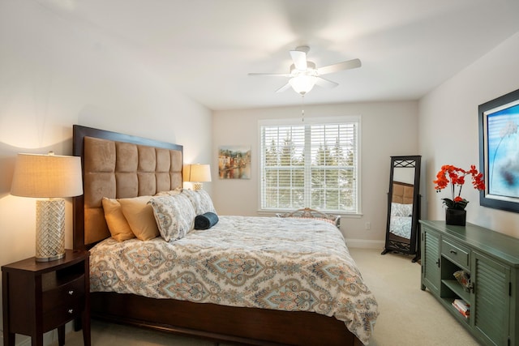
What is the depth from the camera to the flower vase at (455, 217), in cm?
275.8
